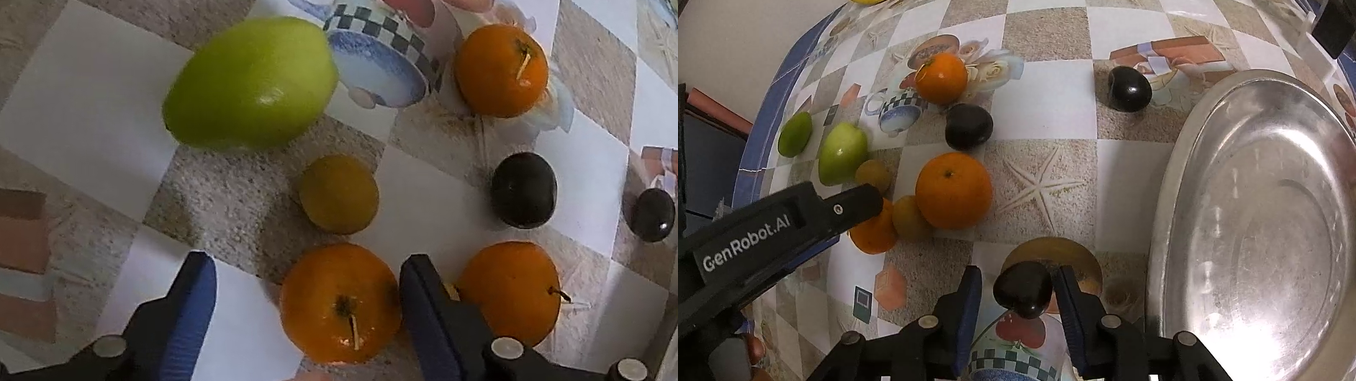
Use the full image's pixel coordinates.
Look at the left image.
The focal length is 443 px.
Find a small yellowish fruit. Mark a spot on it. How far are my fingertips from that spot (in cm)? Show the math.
Where the fingertips would meet: pixel (303, 261), depth: about 13.1 cm
Small yellowish fruit: pixel (339, 193), depth: about 13.3 cm
Ahead = object depth - fingertip depth = 13.3 - 13.1 = 0.2 cm
Right of the fingertips: about 1.1 cm
Down from the fingertips: about -2.0 cm
Total distance = sqrt(ahead^2 + right^2 + down^2) = sqrt(0.2^2 + 1.1^2 + (-2.0)^2) = 2.3 cm
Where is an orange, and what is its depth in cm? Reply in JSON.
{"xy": [341, 302], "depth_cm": 11.7}
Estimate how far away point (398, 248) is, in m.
0.154
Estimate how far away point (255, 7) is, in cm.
16.2
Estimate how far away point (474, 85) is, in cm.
15.6
